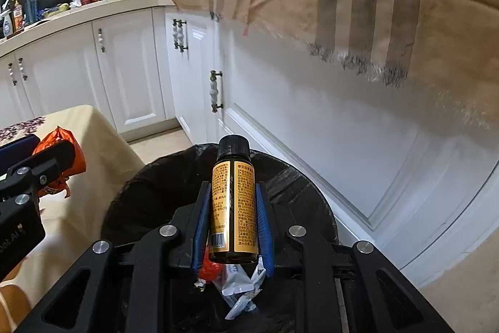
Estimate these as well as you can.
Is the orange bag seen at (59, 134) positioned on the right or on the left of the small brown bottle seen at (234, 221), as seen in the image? left
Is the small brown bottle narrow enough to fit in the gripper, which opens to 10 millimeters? no
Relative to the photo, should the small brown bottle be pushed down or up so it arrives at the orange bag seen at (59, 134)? up
